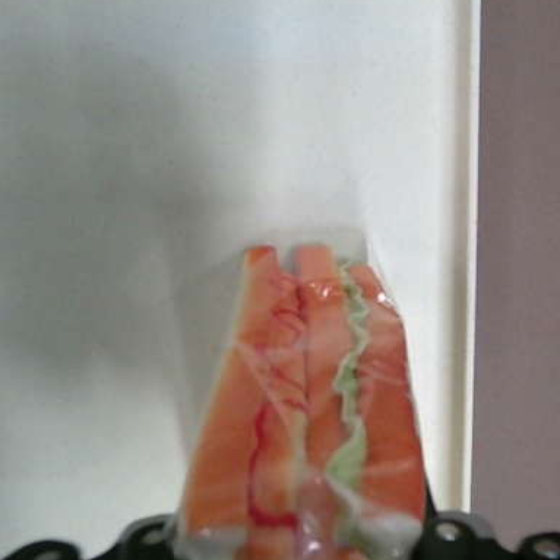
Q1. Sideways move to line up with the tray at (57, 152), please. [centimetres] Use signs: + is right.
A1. -8.7

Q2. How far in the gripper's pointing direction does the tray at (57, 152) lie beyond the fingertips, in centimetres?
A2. 3.9

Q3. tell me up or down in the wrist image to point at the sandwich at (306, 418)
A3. up

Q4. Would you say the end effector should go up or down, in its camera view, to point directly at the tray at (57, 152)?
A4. up

